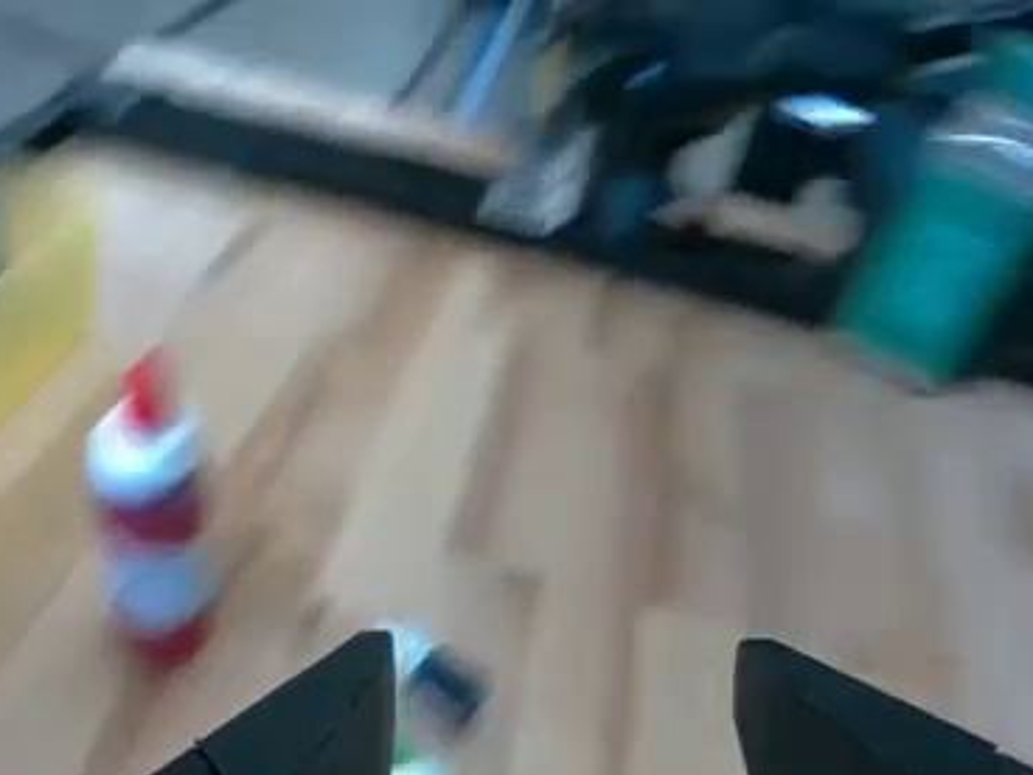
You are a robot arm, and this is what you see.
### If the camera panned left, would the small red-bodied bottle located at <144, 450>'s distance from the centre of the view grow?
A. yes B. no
B.

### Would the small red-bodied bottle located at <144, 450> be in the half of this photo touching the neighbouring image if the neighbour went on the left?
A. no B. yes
B.

